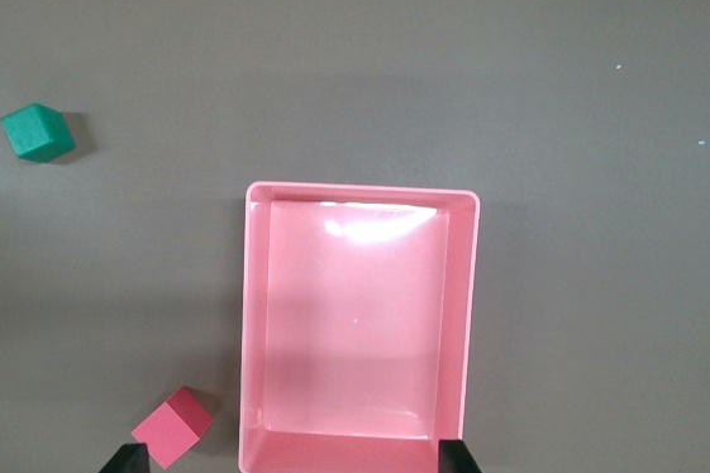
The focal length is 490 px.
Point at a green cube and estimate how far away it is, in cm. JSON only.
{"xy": [38, 133], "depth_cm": 55.9}
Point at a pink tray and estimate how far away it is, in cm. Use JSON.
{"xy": [356, 314], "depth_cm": 60.8}
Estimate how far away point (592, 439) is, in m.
0.610
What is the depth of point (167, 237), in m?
0.611
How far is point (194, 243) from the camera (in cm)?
61.1
